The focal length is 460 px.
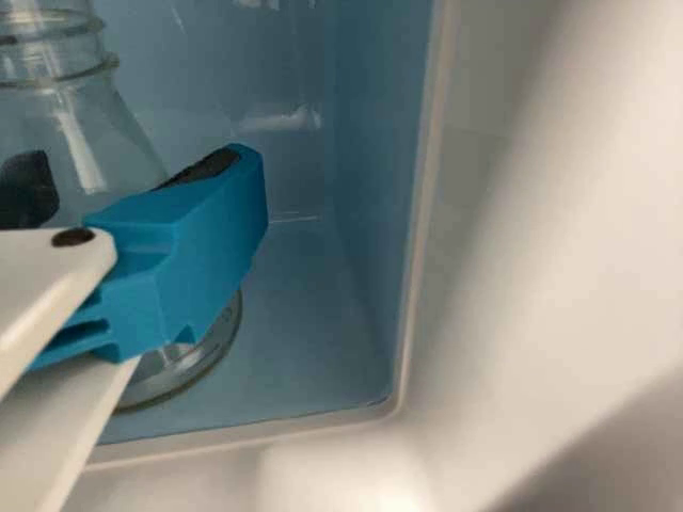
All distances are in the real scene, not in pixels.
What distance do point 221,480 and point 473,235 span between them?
0.11 meters

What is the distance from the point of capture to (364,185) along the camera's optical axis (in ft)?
0.57

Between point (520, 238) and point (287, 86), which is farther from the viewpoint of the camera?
point (287, 86)

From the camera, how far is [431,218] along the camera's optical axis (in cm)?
11.5

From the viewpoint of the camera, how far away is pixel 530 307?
77 millimetres

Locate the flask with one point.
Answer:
(64, 134)

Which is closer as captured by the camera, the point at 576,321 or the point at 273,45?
the point at 576,321

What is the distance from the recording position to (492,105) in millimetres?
82

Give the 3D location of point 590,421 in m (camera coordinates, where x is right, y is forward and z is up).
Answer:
(0.036, 0.066, -0.023)

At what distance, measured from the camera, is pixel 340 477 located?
0.477ft

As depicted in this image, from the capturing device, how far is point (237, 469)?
0.480 feet

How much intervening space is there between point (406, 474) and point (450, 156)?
0.320 feet

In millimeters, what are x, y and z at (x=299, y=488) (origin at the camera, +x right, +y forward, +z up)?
(-12, 143, -71)

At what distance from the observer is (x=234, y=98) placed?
0.23 m

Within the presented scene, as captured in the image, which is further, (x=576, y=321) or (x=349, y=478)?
(x=349, y=478)

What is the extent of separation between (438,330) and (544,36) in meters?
0.07

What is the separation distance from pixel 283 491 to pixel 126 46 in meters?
0.19

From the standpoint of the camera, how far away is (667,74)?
0.05 metres
